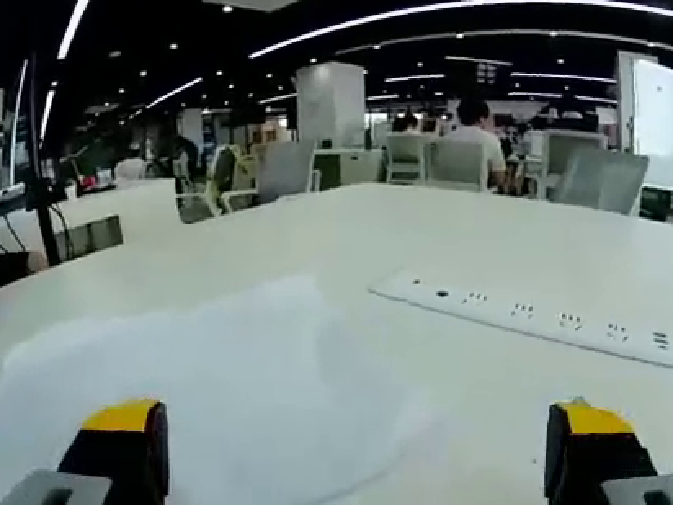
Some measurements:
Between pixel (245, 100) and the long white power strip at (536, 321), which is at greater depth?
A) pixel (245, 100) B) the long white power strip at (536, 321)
A)
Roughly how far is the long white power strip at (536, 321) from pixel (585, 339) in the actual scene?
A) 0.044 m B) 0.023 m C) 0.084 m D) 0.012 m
A)
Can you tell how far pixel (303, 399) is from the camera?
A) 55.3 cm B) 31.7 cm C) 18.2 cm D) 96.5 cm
C)
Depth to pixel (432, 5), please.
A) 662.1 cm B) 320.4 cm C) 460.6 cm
B)
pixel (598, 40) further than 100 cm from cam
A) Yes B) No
A)
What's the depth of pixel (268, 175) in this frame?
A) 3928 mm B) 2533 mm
B)
